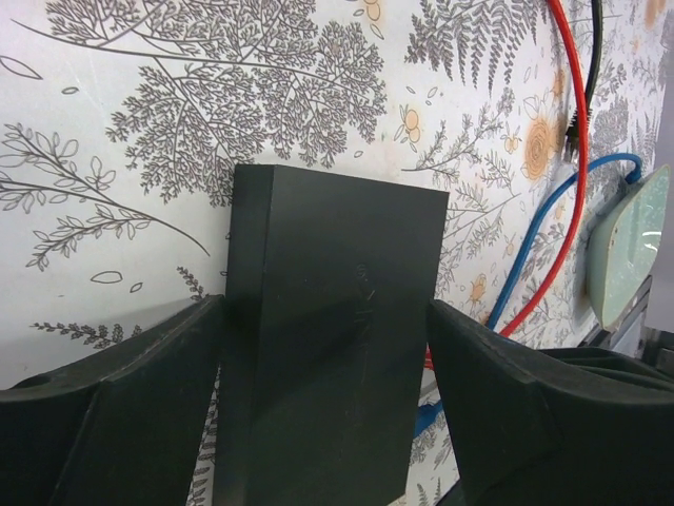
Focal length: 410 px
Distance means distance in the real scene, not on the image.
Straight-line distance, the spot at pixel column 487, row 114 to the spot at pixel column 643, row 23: 32.1 centimetres.
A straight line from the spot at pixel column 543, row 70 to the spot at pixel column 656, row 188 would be 30.3 centimetres long.
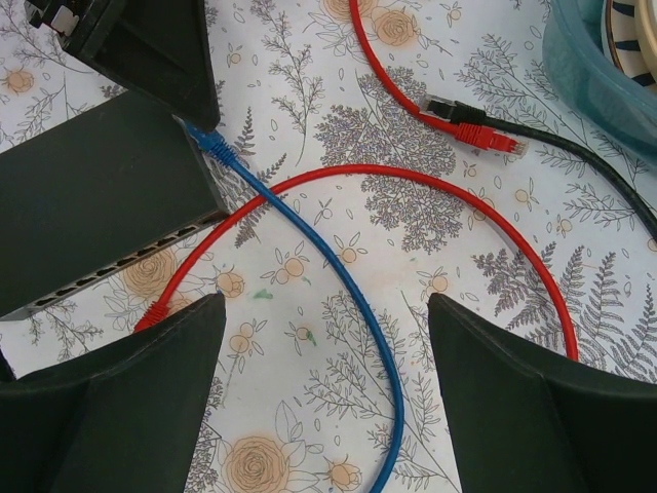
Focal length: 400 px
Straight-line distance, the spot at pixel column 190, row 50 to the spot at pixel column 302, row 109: 9.3 centimetres.
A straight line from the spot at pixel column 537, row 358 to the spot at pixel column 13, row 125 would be 35.9 centimetres long.
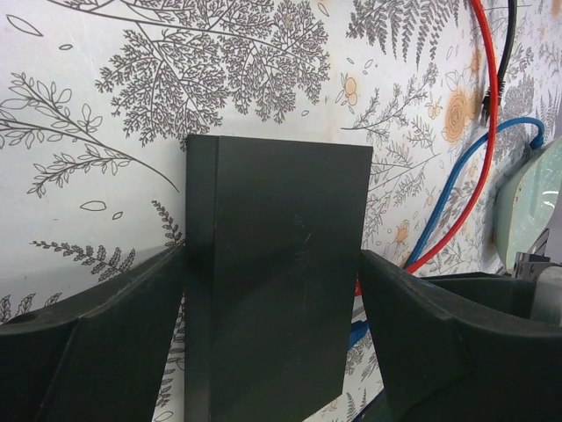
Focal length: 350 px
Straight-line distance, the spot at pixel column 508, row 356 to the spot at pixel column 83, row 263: 13.1 centimetres.
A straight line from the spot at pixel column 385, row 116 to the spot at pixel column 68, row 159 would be 19.2 centimetres long.
